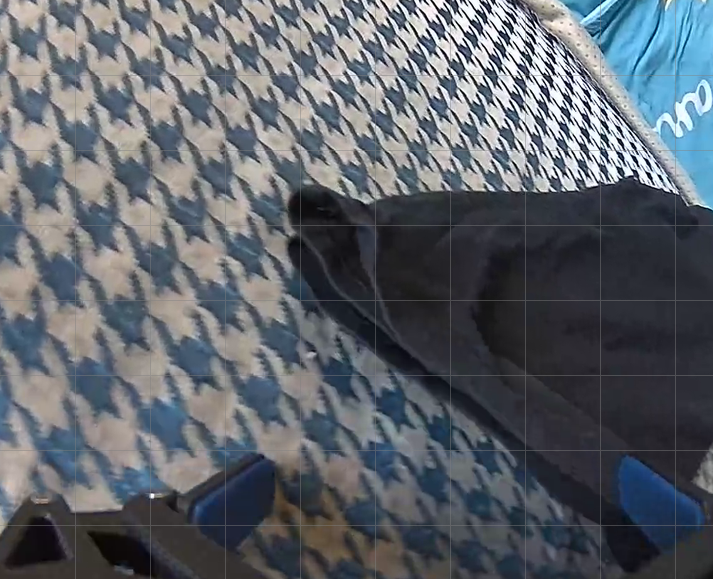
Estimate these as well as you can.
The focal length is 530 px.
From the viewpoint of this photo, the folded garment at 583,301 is 11.3 inches away.
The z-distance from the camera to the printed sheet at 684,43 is 16.5 inches.
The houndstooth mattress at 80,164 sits 6.1 inches from the camera.
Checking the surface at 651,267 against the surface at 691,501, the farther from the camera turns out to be the surface at 651,267.
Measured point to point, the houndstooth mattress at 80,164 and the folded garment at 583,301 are 10.3 inches apart.
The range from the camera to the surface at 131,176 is 6.6 inches.
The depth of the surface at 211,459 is 5.8 inches.
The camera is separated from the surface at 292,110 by 8.8 inches.
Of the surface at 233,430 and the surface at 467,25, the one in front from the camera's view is the surface at 233,430.
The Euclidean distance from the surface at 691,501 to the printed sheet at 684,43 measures 20.3 inches.
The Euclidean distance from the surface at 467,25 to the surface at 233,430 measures 12.3 inches.
